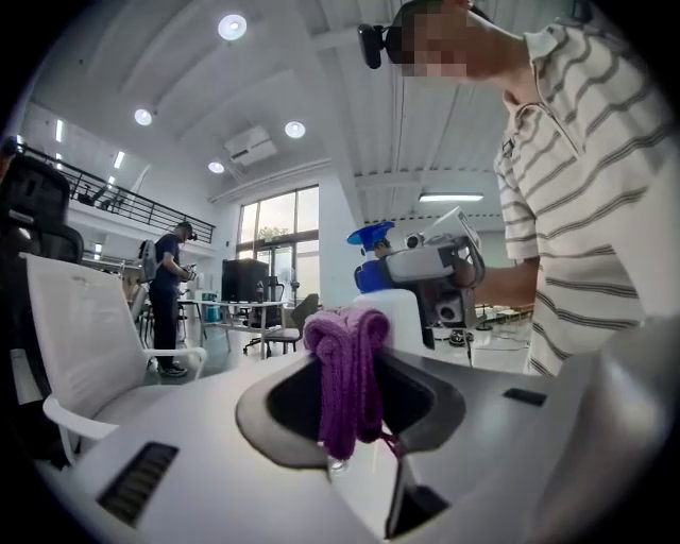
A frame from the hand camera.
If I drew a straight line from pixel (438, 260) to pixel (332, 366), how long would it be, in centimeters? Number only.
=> 12.2
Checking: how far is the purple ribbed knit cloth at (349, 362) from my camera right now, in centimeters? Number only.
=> 7.9
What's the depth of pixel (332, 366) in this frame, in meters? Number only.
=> 0.081
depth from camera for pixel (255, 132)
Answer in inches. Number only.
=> 132.2
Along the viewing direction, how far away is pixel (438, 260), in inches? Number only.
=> 5.2
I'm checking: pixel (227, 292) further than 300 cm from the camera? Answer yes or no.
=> No.
